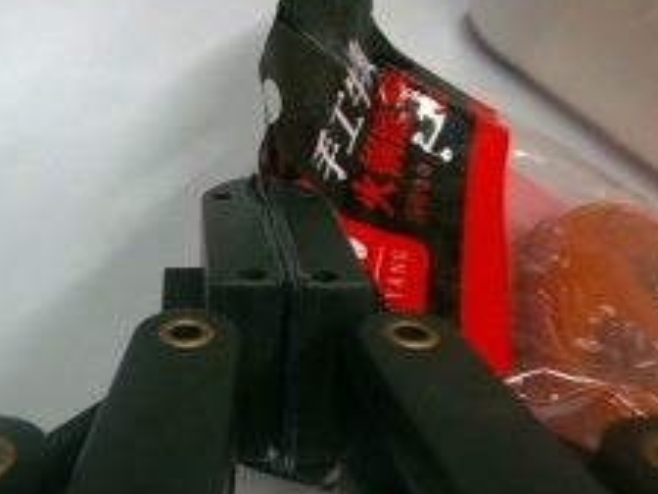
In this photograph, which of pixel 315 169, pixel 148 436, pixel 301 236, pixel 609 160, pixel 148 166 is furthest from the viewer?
pixel 609 160

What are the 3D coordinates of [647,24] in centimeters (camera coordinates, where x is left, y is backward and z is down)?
(-7.4, -16.7, -5.2)

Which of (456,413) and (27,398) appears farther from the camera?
(27,398)

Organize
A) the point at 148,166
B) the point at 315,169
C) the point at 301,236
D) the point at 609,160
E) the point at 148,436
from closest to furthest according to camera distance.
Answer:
the point at 148,436 < the point at 301,236 < the point at 315,169 < the point at 148,166 < the point at 609,160

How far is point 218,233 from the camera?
0.100 meters

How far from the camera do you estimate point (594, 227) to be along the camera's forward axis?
13.6 cm

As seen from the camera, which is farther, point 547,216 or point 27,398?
point 547,216

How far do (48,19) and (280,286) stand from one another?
0.112 metres

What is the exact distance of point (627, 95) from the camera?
181 millimetres

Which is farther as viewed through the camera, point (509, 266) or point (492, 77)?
point (492, 77)

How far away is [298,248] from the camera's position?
3.70 inches

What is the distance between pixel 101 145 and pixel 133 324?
4.5cm

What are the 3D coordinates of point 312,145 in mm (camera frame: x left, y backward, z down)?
(3, -119, -19)

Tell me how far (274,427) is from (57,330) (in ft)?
0.159

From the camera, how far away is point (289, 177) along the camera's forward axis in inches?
4.66

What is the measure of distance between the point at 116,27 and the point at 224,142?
44mm

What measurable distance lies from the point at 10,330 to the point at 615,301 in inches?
4.34

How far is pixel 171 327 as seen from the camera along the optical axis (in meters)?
0.078

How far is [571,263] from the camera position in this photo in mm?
120

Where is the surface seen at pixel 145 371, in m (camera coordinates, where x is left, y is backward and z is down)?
(0.020, -0.068, 0.014)

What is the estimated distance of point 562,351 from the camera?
0.106 meters

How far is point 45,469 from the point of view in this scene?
56mm

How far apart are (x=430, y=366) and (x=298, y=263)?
0.025 metres
